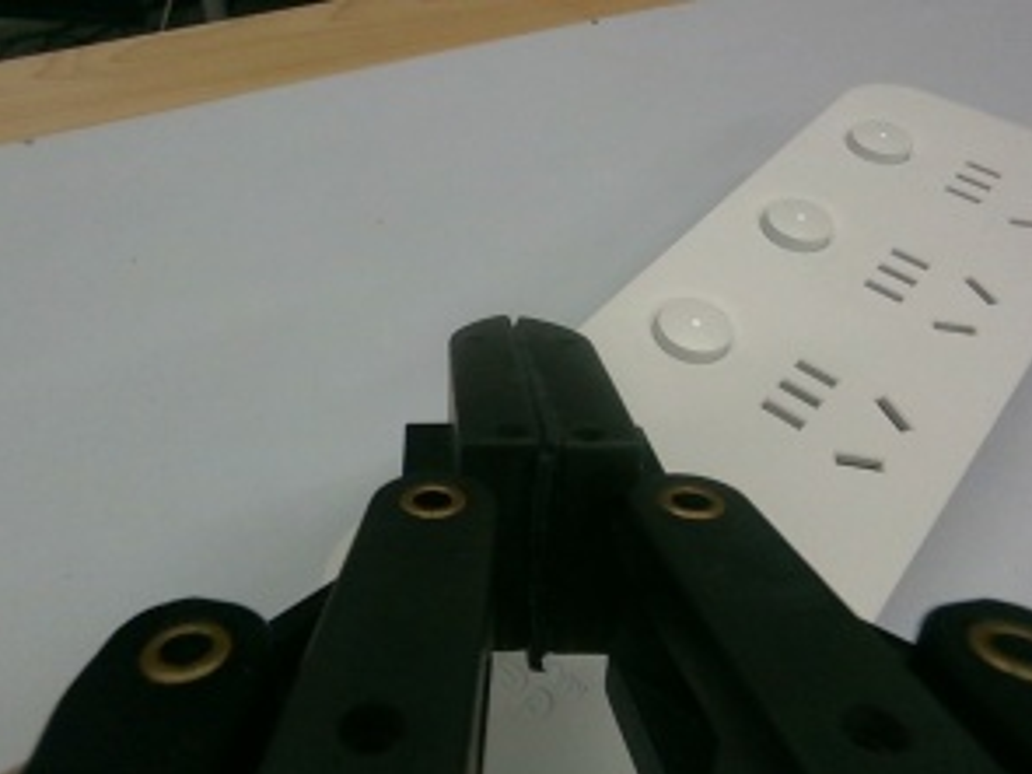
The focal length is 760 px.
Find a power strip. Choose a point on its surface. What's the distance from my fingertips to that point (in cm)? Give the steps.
Where the fingertips would meet: at (527, 463), depth ~ 11.2 cm
Power strip: at (837, 351), depth ~ 14.1 cm
Forward = object depth - fingertip depth = 14.1 - 11.2 = 2.9 cm
Right of the fingertips ~ 6.1 cm
Down from the fingertips ~ -1.9 cm
Total distance = sqrt(forward**2 + right**2 + down**2) = sqrt(2.9**2 + 6.1**2 + (-1.9)**2) = 7.0 cm
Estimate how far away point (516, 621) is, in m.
0.088
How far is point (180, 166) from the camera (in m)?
0.230
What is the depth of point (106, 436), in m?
0.167
